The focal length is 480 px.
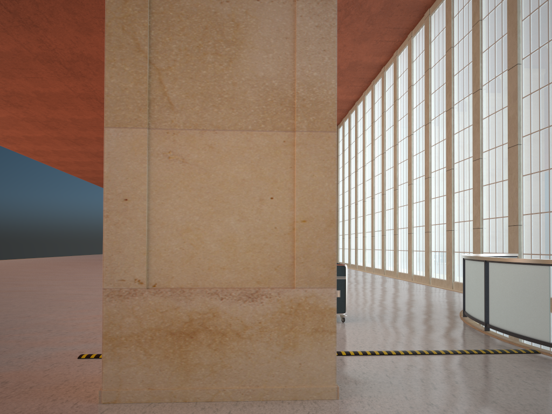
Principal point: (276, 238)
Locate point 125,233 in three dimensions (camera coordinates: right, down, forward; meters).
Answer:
(-1.93, -0.06, 6.13)

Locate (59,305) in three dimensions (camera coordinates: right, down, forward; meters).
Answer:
(-7.17, 2.24, 15.81)

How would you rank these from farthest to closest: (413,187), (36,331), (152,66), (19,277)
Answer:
(413,187), (19,277), (36,331), (152,66)

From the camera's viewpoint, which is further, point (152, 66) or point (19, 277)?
point (19, 277)

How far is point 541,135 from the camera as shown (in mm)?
19251

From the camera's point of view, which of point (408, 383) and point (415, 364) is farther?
point (415, 364)

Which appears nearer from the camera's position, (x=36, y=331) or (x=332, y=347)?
(x=332, y=347)

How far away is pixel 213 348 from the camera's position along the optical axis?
6.17 meters

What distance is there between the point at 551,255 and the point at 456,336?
10411 mm

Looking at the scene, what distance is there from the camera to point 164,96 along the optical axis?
6214 mm

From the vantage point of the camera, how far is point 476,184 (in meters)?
24.3

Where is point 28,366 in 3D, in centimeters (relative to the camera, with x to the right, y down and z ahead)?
(-410, 212, 790)

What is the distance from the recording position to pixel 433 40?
30.3 m

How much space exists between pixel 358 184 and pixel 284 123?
4487cm

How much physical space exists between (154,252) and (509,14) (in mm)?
21915

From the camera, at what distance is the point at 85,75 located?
4296 cm

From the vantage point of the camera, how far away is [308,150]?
20.7ft

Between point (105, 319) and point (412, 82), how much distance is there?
107 feet

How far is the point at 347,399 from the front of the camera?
626 centimetres

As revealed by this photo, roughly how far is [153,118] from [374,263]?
128ft

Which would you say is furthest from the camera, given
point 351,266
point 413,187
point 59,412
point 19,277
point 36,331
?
point 351,266

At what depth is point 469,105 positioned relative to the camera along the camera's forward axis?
2541 centimetres

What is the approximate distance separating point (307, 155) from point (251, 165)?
2.46 ft
